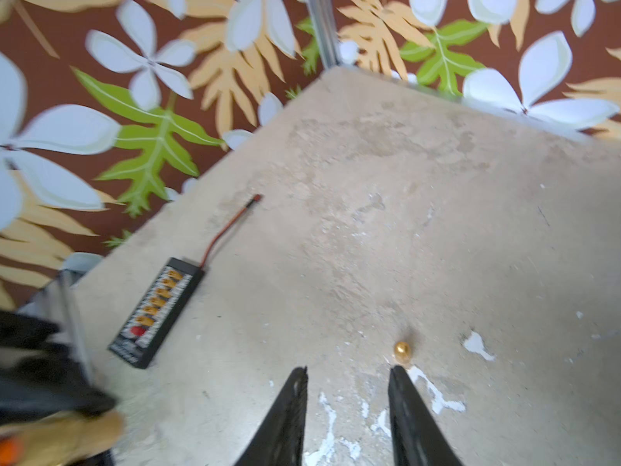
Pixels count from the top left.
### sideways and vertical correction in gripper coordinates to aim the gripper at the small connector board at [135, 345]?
left: 296 mm, down: 208 mm

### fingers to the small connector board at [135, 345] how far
approximately 411 mm

